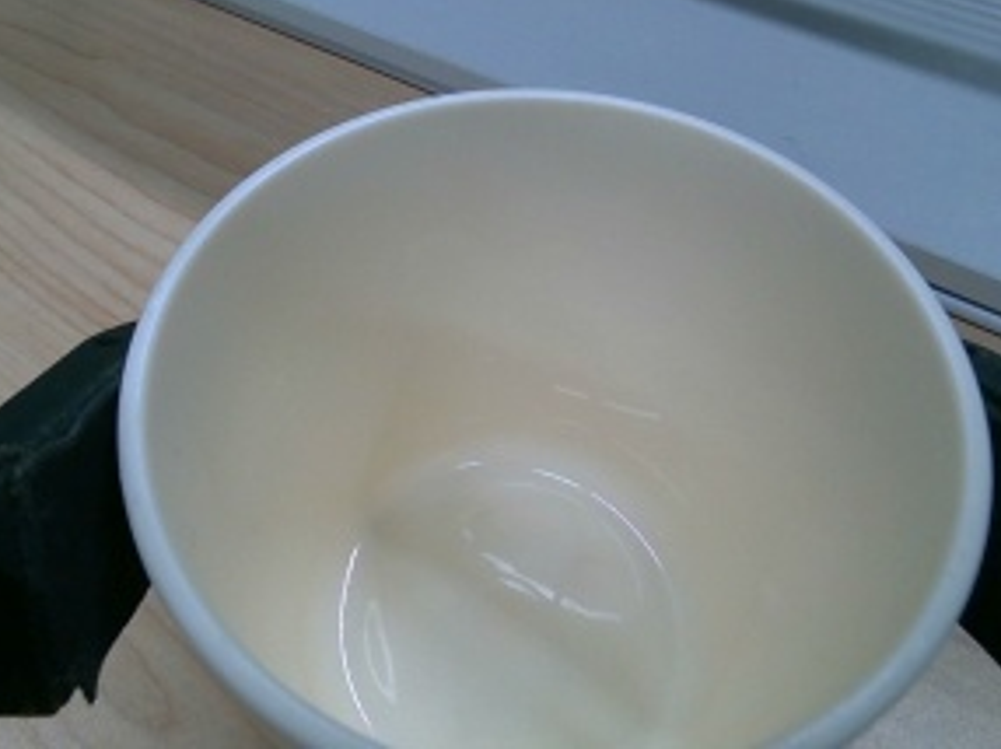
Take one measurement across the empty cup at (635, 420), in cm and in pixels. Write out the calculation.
Physical size ~ 7.9 cm
Edges: (120, 420), (981, 420)
Size in the image = 981 - 120 = 861 px
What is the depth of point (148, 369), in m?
0.073
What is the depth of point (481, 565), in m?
0.127
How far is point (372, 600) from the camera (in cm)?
12.4
